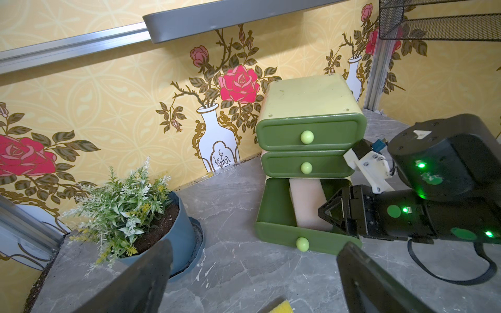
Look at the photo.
width of the green drawer at pixel (338, 131), in cm? Digits only.

6.1

Longest side of the green drawer at pixel (338, 131) — how long, in cm? Digits only.

17.8

What's the straight distance from the green drawer at pixel (338, 131) over to the round light green knob at pixel (306, 135), in cm? Digits only.

5.0

